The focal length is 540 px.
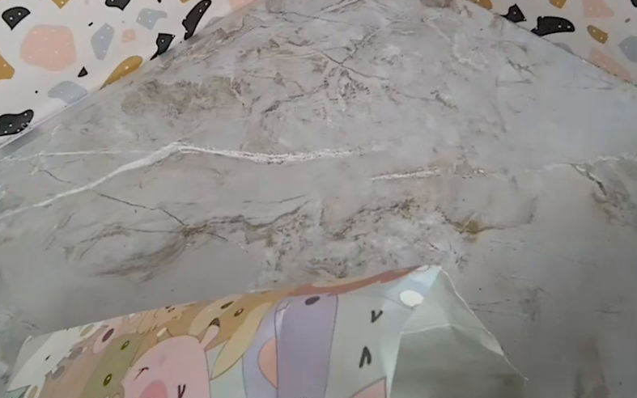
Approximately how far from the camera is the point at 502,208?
20.25 inches

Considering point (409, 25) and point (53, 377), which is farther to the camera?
point (409, 25)

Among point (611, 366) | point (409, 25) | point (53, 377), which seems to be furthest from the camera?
point (409, 25)

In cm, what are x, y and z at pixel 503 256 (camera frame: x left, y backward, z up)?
(-15.5, -48.7, -4.4)

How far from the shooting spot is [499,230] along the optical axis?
501mm

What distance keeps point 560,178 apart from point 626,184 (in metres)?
0.060

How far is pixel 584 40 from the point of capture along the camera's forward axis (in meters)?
0.696

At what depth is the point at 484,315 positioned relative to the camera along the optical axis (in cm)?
45.7

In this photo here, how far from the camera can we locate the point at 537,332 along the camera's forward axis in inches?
17.77

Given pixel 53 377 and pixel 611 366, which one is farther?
pixel 611 366

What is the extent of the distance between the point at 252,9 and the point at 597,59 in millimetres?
437

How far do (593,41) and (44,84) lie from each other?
2.145ft

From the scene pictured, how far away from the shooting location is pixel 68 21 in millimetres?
540

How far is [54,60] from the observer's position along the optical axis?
55.4cm

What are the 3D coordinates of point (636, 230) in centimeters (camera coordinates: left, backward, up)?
(-27.8, -51.1, -2.3)

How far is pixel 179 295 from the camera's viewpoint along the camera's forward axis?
452 mm

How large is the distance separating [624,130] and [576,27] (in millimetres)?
180

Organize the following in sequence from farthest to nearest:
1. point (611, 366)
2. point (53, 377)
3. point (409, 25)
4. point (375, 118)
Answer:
point (409, 25), point (375, 118), point (611, 366), point (53, 377)

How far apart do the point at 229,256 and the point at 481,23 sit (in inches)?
16.46

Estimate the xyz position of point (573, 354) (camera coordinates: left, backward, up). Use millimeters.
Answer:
(-191, -443, -109)

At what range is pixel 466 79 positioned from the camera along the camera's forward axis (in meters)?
0.610

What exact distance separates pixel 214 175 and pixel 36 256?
0.572 ft
